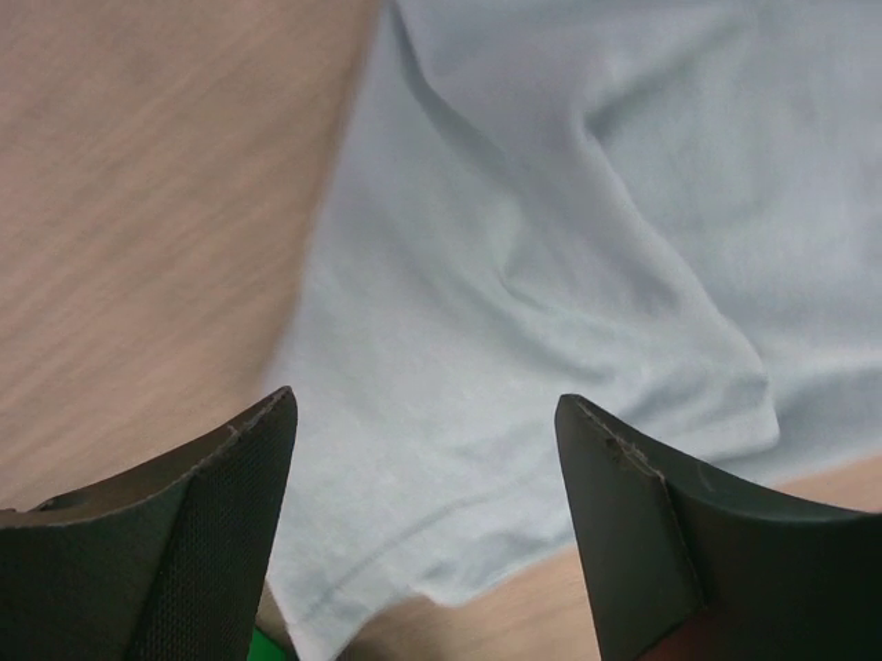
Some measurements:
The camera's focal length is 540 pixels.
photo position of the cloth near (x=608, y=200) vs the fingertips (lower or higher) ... higher
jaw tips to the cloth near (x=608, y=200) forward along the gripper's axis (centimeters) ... 9.2
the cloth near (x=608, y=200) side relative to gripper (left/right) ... right
